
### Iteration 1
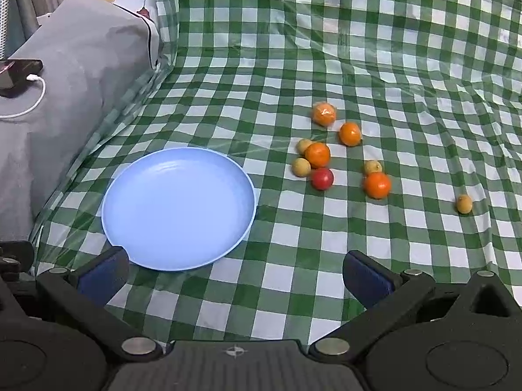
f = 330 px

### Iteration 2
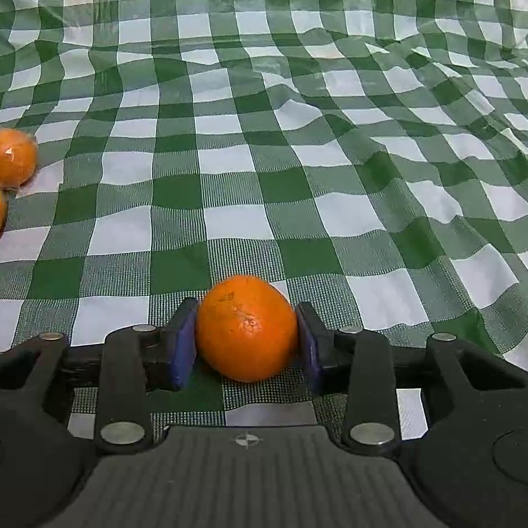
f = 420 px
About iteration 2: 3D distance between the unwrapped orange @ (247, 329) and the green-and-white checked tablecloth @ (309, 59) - 13 in
